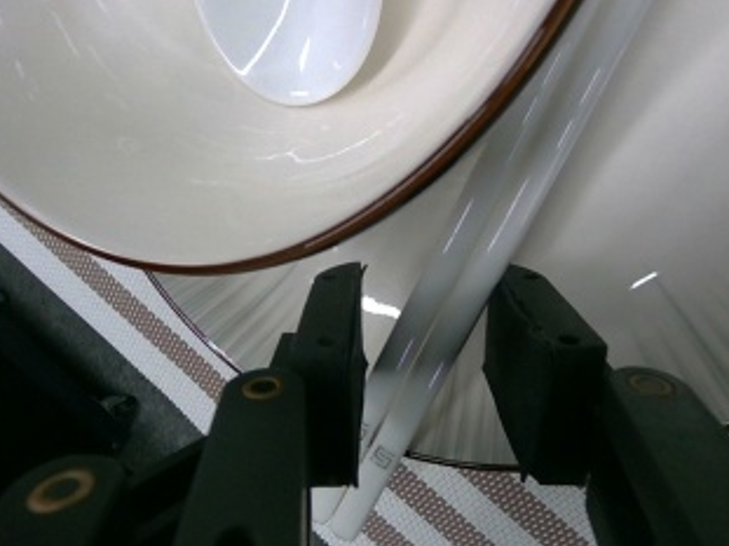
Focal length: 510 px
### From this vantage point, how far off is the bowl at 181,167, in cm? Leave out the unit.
9.5

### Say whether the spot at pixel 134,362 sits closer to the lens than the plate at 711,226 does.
no

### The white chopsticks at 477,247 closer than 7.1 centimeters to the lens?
no

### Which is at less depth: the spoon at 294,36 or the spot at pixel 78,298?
spoon at 294,36

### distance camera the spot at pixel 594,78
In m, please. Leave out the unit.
0.099

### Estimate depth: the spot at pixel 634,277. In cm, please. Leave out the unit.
11.4

